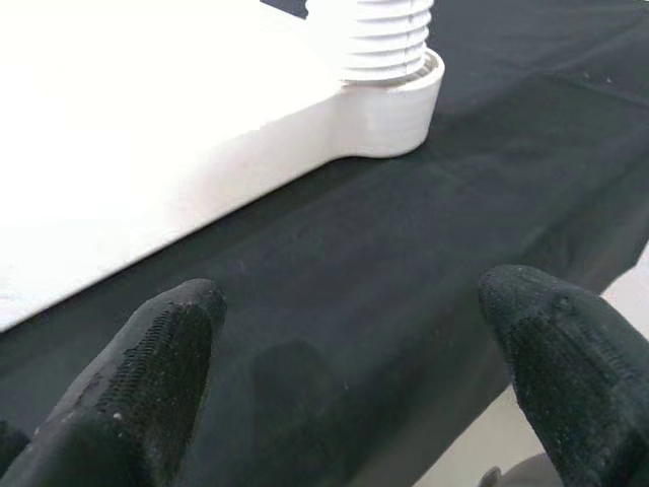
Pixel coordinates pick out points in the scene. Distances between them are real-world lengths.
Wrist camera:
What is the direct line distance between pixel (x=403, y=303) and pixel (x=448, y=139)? 12.2 cm.
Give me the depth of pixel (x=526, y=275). 9.0 cm.
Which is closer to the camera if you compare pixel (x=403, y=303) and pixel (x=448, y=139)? Pixel (x=403, y=303).
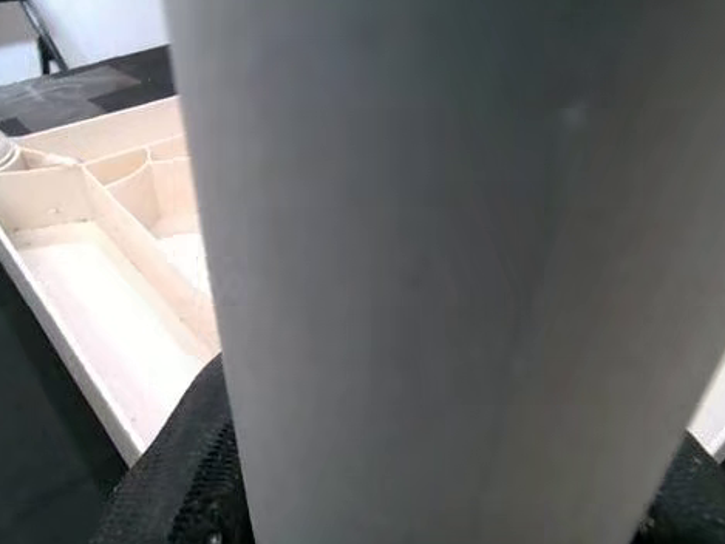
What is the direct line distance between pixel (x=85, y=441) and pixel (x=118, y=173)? 16.7 cm.
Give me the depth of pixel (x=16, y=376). 26.8 cm.
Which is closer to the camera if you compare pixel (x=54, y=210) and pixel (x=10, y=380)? Pixel (x=10, y=380).
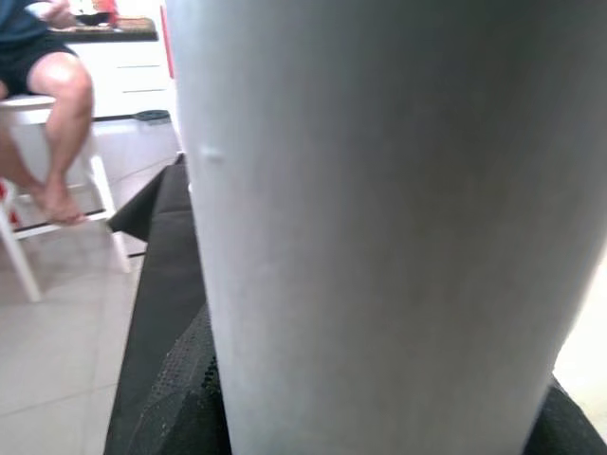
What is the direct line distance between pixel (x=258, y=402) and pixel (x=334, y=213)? 3.3 cm.
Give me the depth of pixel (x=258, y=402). 5.9 cm.
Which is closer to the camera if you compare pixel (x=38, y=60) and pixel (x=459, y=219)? Pixel (x=459, y=219).
